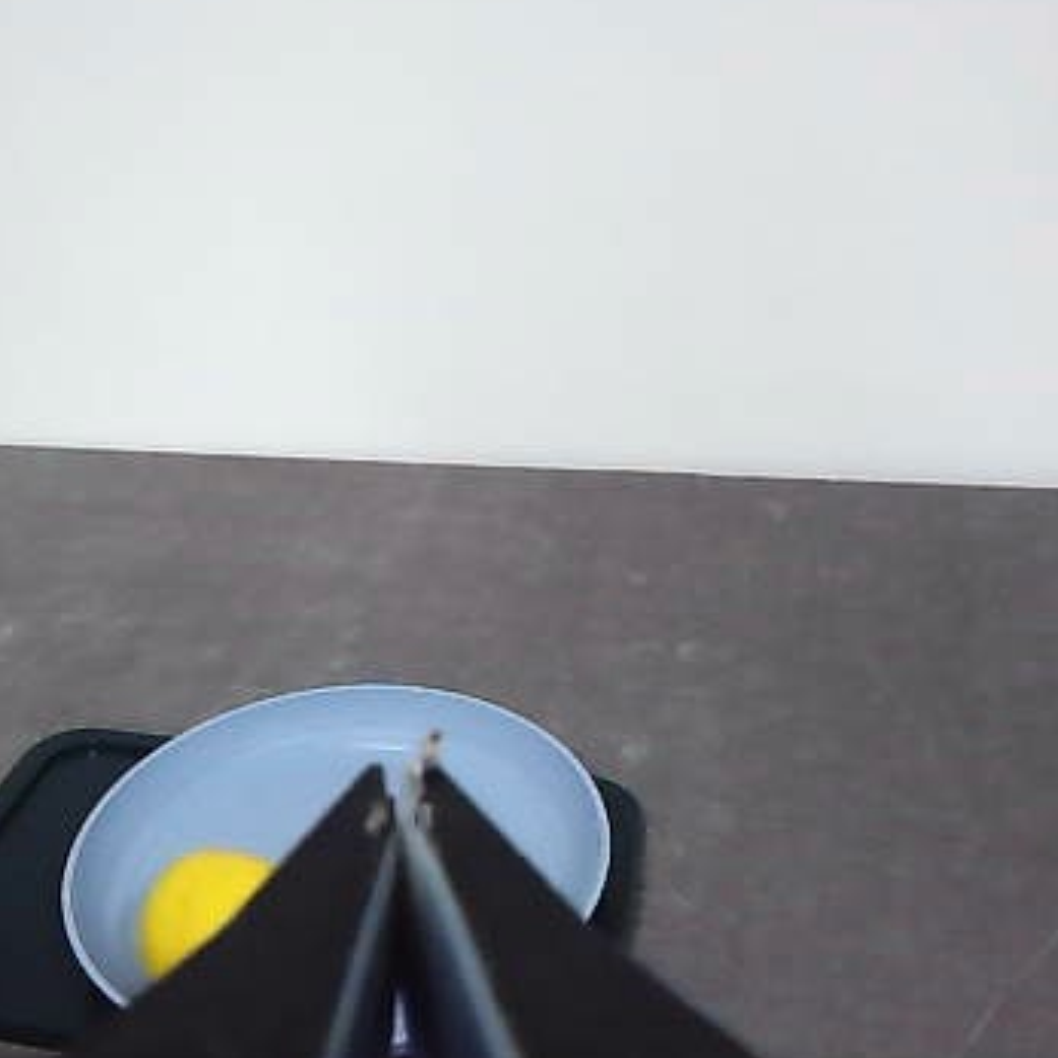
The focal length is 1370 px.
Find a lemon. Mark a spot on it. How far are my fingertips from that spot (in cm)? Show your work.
Where the fingertips would meet: at (401, 800), depth ≈ 13.4 cm
Lemon: at (205, 888), depth ≈ 44.3 cm
Forward = object depth - fingertip depth = 44.3 - 13.4 = 30.9 cm
Right of the fingertips ≈ -6.3 cm
Down from the fingertips ≈ 8.8 cm
Distance = √(forward² + right² + down²) = √(30.9² + (-6.3)² + 8.8²) = 32.7 cm
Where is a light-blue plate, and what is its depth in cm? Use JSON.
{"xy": [251, 775], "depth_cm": 55.8}
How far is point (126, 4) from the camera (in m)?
0.77
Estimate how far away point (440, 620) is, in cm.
68.6
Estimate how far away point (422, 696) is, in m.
0.57
